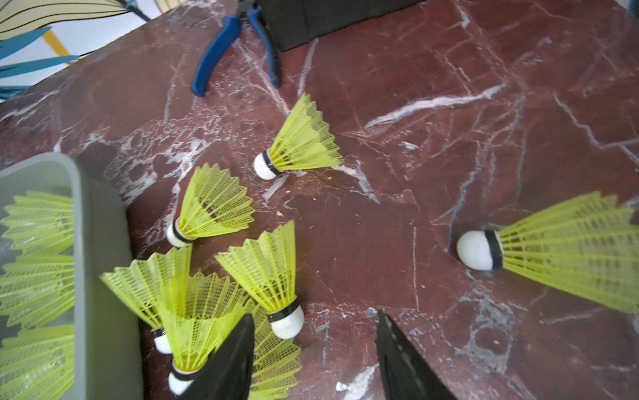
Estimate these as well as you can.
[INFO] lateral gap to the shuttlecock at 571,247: Right by 144mm.
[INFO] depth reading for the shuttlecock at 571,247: 126mm.
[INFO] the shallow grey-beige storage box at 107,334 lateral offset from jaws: Left by 159mm.
